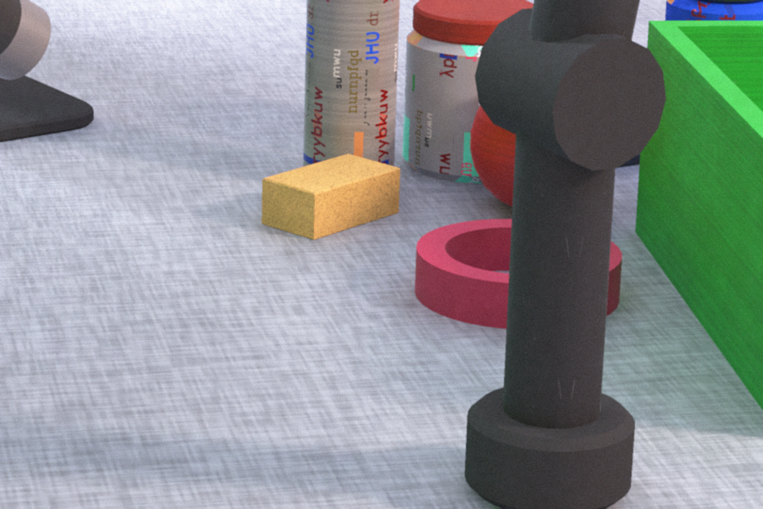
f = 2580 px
<question>In this picture, how far from the camera is the box at pixel 330,196, in centimeters? Leave out the unit.</question>
<answer>140</answer>
<question>I want to know how far pixel 501,75 is from the camera. [centimeters] Leave out the unit.</question>
<answer>104</answer>
<question>Tell me the distance from the viewpoint to pixel 639,383. [centimeters] Leave out the unit.</question>
<answer>121</answer>
<question>Would you say pixel 15,29 is behind pixel 400,74, depth-wise, from the camera's view? (yes/no)</question>
<answer>no</answer>
<question>Which is nearer to us in this shot, pixel 759,140 or pixel 40,83?</question>
<answer>pixel 759,140</answer>
<question>What's the camera's distance to pixel 79,9, in centimeters? Leave out the unit.</question>
<answer>190</answer>
